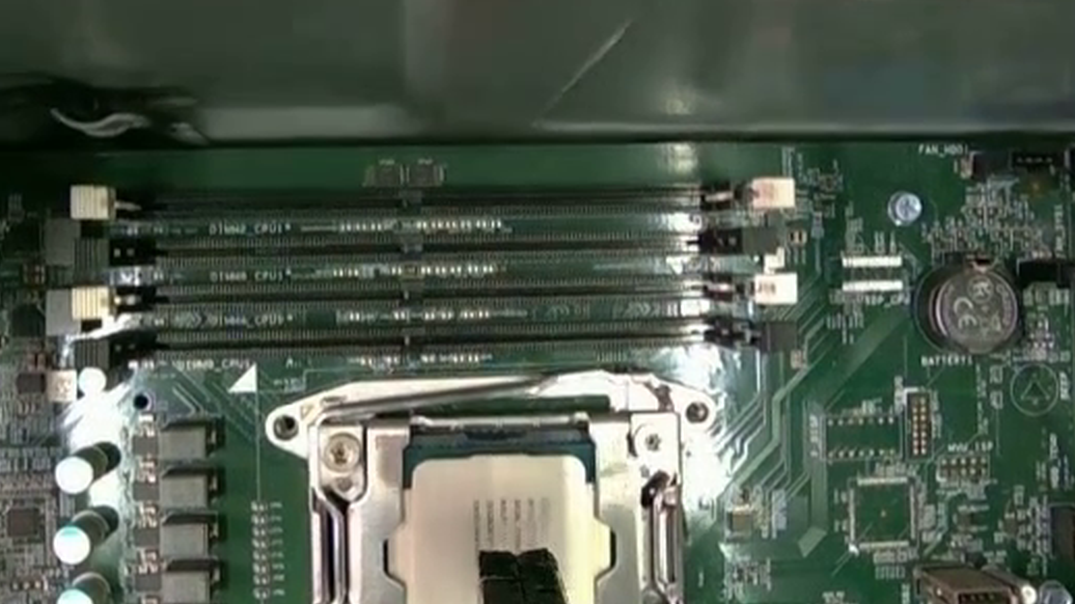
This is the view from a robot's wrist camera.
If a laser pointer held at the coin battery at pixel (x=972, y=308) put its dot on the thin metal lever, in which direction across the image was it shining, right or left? left
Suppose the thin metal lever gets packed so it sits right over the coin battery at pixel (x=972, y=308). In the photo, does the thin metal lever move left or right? right
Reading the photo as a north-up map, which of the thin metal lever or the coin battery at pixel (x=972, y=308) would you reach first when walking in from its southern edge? the thin metal lever
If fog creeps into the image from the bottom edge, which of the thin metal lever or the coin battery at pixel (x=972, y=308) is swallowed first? the thin metal lever
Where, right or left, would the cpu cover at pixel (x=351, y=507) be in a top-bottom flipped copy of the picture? left
